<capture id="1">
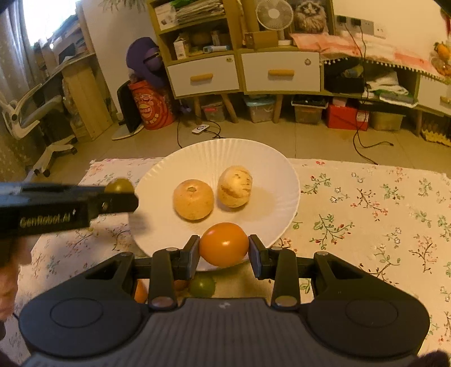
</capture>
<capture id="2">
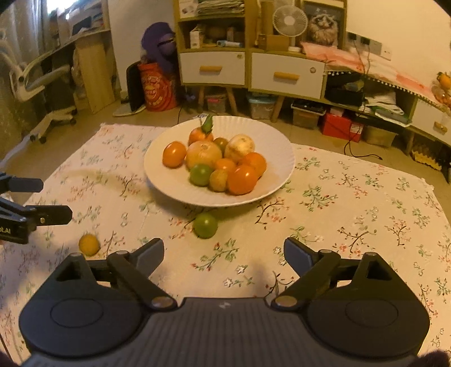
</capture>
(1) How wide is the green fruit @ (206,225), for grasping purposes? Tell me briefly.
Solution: Around 1.1 in across.
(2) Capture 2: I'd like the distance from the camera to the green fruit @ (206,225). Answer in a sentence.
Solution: Its depth is about 9.0 in.
